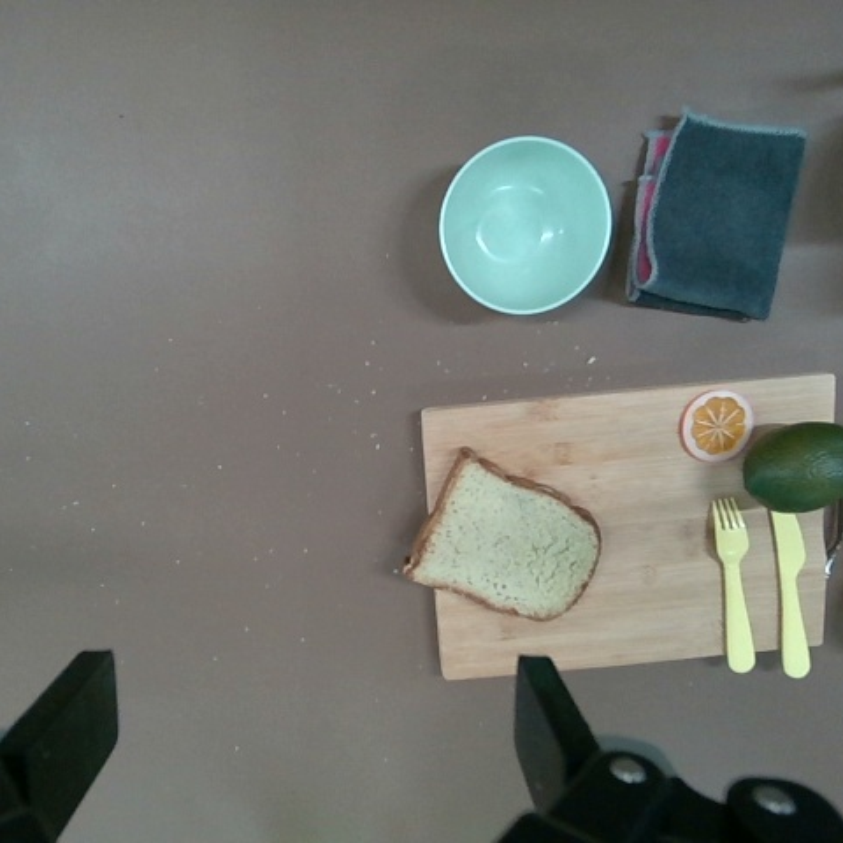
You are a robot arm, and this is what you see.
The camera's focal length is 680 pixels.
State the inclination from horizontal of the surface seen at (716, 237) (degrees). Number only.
10

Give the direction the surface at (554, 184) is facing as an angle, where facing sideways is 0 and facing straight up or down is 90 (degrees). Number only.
39

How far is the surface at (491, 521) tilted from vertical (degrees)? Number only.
89

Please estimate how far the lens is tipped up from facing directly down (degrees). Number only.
12

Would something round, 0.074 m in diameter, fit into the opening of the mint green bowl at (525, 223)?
Yes

